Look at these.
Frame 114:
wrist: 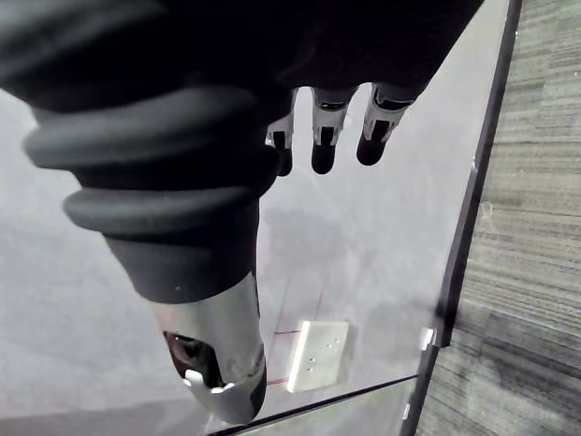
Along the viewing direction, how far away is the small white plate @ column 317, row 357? 0.361m
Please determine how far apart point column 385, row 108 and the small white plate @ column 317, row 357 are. 0.327m
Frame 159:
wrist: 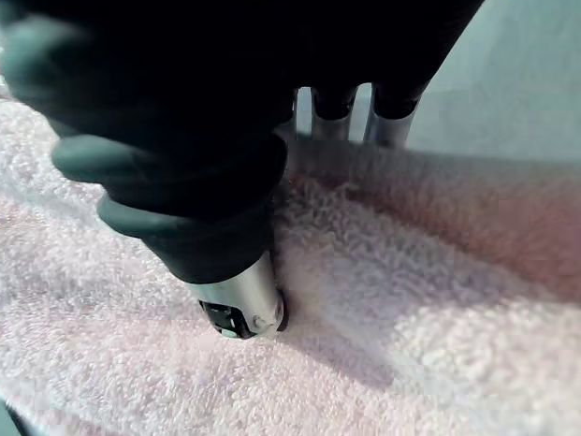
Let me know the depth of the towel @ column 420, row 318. 0.090m
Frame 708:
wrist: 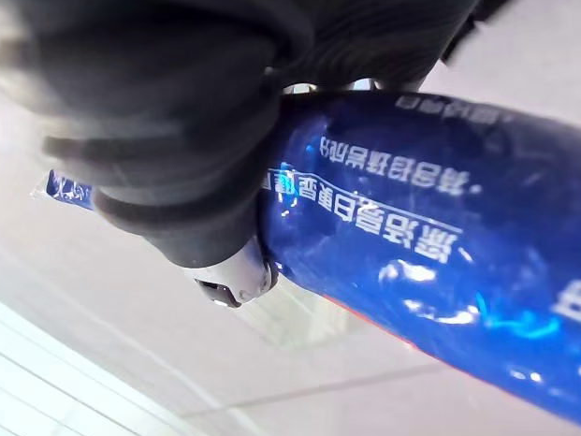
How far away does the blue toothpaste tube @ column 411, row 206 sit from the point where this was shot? 0.067m
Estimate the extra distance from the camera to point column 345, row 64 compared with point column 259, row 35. 0.022m
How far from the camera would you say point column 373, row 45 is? 0.075m
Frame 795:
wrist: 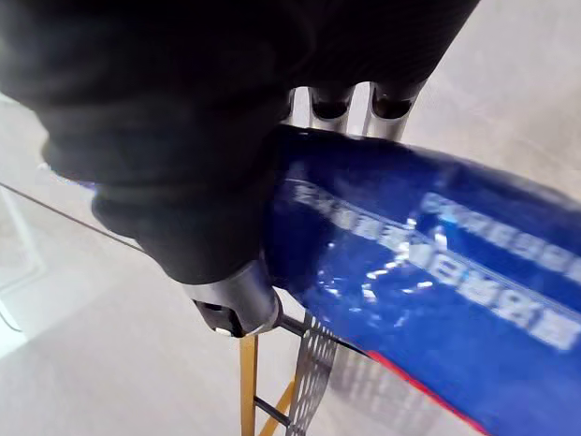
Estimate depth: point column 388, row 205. 0.072m
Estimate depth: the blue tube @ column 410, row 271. 0.068m
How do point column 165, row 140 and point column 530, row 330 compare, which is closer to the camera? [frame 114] point column 165, row 140
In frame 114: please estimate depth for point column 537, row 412 0.458m
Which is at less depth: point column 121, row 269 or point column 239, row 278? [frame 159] point column 239, row 278
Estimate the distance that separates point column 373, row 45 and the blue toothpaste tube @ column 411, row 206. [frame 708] 0.043m
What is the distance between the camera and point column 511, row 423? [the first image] 0.476m
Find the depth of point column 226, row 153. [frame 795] 0.055m
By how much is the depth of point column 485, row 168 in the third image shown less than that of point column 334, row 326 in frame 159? 0.041m
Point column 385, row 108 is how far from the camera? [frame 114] 0.127m
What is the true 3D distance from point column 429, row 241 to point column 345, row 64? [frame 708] 0.052m
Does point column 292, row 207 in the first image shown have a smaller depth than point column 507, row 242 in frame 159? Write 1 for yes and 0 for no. 0
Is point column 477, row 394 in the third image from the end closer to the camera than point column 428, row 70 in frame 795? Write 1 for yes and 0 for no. 0
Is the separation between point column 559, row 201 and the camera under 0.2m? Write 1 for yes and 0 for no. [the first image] 0
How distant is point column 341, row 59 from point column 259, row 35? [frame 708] 0.029m
